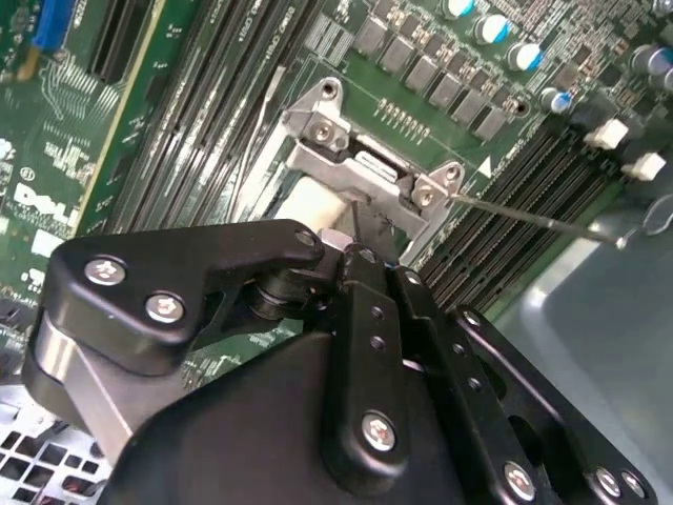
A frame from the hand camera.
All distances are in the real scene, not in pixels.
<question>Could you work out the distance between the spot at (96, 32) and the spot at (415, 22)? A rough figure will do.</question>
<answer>around 11 centimetres</answer>
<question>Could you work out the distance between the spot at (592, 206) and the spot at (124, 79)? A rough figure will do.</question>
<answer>around 19 centimetres</answer>
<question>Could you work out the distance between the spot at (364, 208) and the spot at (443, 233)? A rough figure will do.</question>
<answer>around 4 centimetres</answer>
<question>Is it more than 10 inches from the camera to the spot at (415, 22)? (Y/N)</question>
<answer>N</answer>
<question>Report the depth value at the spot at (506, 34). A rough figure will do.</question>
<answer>around 13 centimetres</answer>
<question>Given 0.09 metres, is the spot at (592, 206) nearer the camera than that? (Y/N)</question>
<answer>N</answer>
